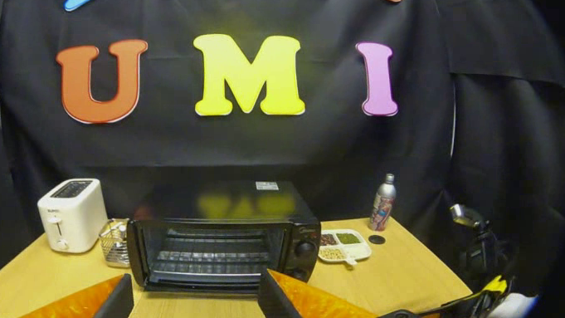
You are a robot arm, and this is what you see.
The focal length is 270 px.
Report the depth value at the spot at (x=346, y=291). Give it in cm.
48.4 centimeters
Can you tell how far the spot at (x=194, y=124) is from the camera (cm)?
74.8 centimeters
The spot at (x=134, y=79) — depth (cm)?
67.0 centimeters
